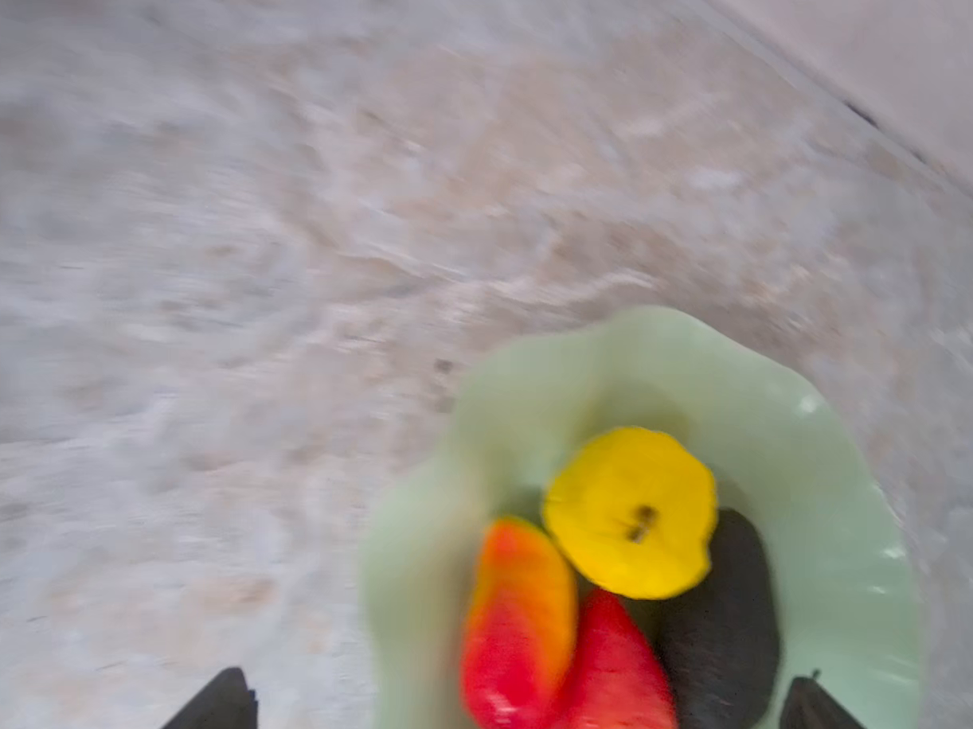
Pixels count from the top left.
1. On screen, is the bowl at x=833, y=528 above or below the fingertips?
above
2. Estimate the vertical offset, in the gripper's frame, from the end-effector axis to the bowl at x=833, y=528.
down by 6.6 centimeters
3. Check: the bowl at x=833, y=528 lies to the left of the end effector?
nope
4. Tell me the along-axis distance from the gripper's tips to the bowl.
11.9 centimeters
